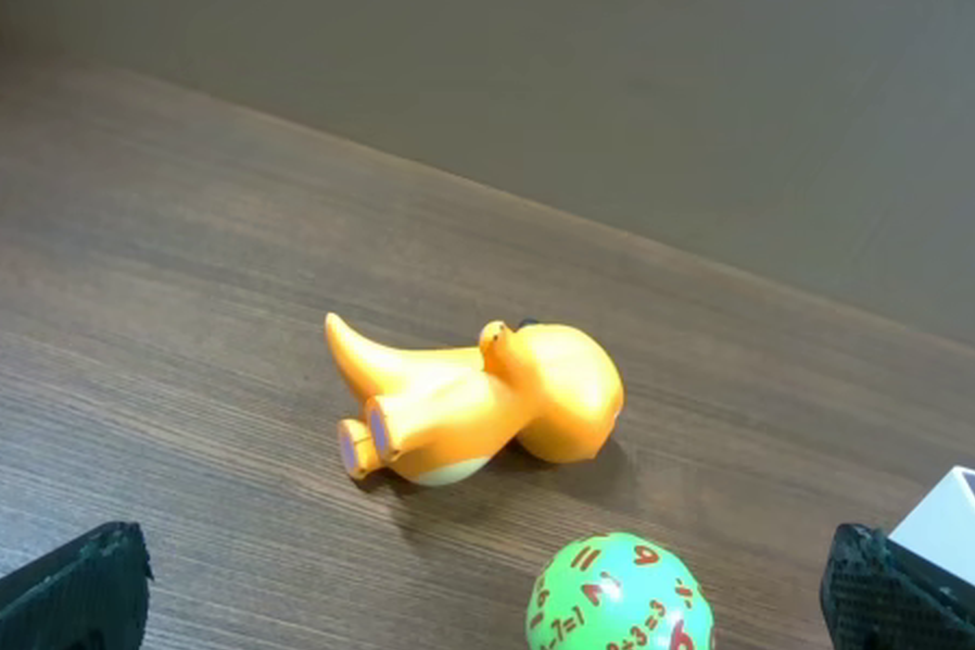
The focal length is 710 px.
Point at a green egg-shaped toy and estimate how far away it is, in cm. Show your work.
Pixel: (622, 633)
Edges: (526, 615), (711, 615)
Span in pixels = 711 - 526 = 185 px
True span ≈ 6.3 cm
Distance = focal length * true span / span in pixels = 710 * 6.3 / 185 = 24.2 cm
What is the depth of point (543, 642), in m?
0.240
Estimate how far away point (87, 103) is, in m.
0.555
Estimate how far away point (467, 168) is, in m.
0.630
